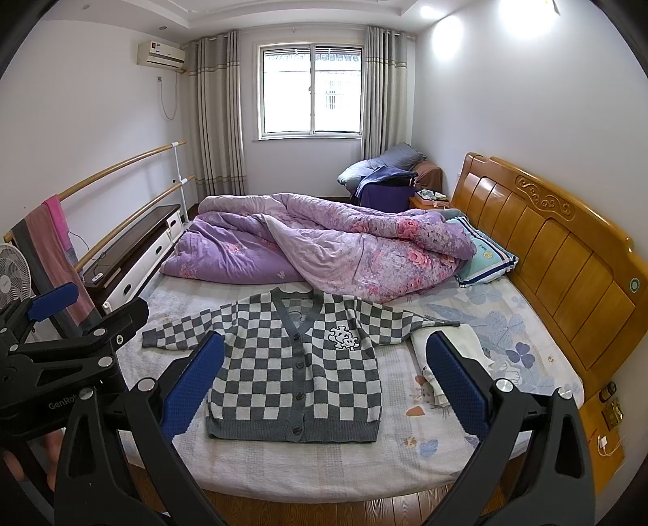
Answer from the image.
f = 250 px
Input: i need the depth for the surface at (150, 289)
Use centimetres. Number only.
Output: 109.6
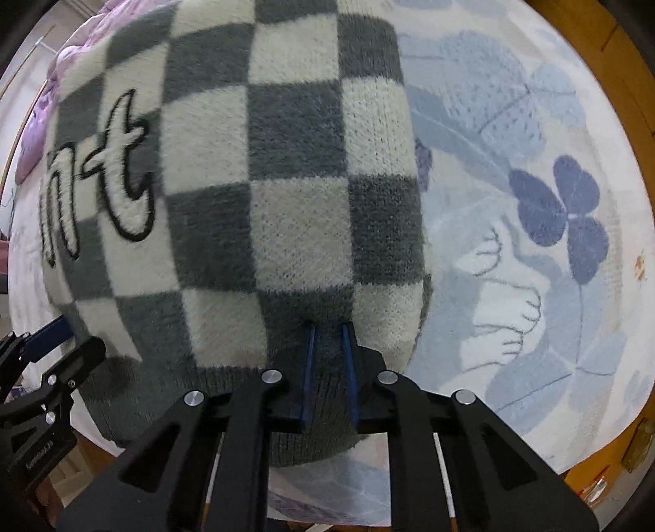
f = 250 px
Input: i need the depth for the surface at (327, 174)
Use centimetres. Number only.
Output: 10.7
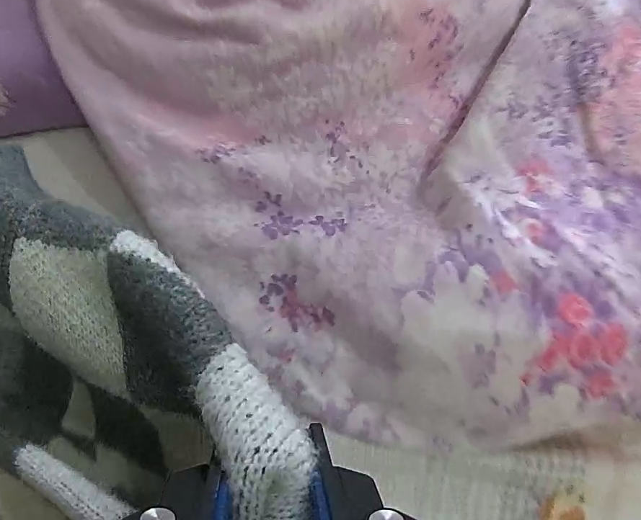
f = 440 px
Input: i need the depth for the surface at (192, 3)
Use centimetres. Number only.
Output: 26.5
